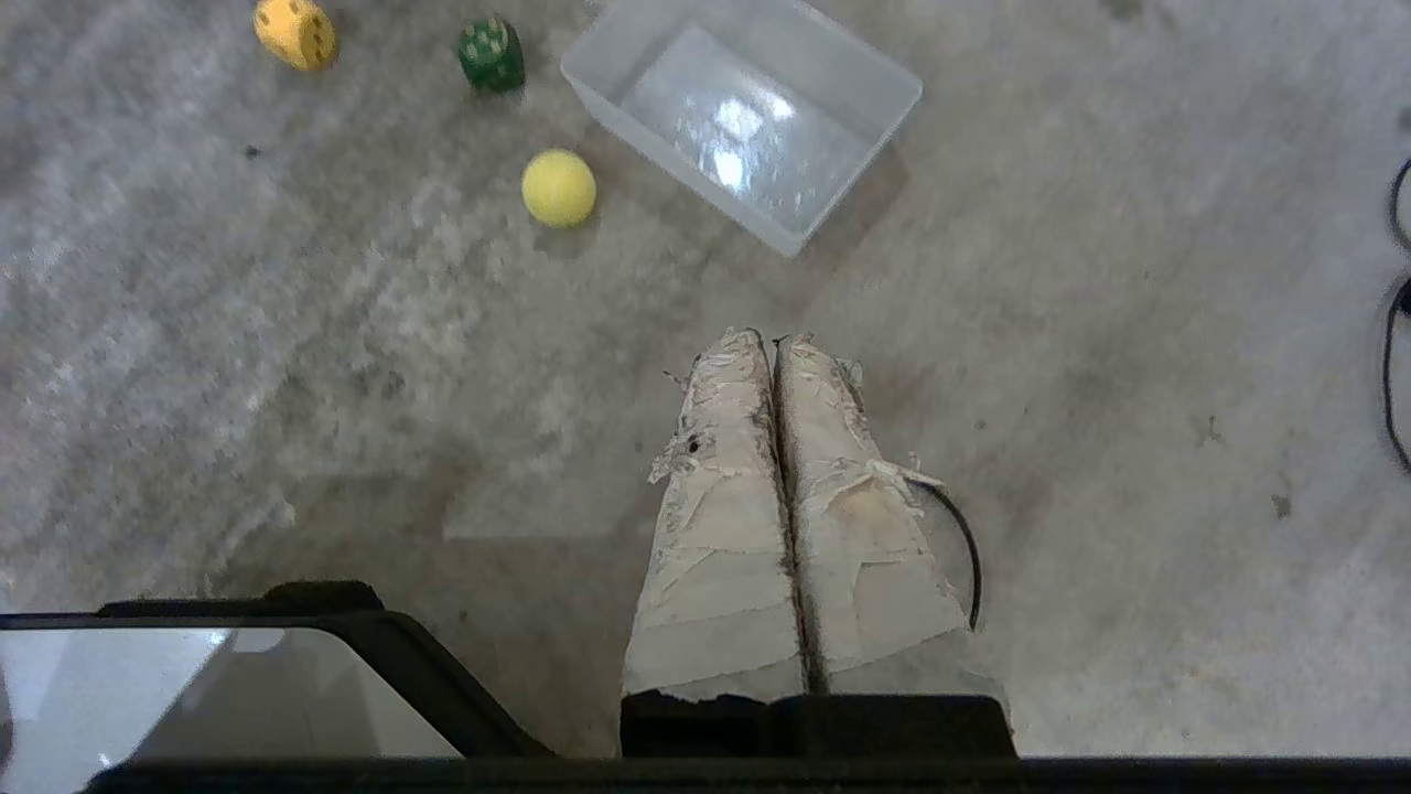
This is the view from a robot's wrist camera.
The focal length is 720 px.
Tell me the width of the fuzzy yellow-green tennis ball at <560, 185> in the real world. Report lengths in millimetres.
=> Somewhere near 64 millimetres.
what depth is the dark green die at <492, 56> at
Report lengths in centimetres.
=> It's about 65 centimetres away.
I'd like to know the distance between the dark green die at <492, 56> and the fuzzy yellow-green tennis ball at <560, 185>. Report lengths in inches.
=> 6 inches
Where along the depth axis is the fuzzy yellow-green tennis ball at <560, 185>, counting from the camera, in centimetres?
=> That's 61 centimetres.
